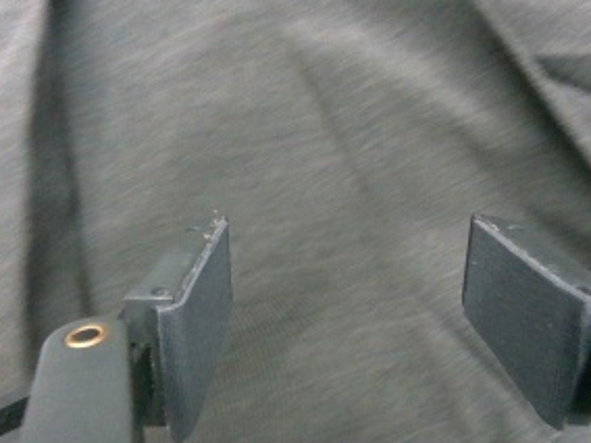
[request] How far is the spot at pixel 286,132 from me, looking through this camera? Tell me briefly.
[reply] Depth: 18.5 centimetres.
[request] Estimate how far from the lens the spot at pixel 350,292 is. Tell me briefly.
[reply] Maybe 17.2 centimetres.
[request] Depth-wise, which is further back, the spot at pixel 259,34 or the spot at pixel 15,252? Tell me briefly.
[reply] The spot at pixel 259,34, by depth.
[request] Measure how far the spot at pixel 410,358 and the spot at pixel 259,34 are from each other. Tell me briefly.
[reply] Roughly 14.7 centimetres.
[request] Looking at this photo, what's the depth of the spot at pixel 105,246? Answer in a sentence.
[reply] It's roughly 17.0 centimetres from the lens.
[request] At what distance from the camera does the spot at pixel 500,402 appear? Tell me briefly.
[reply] Somewhere near 16.3 centimetres.
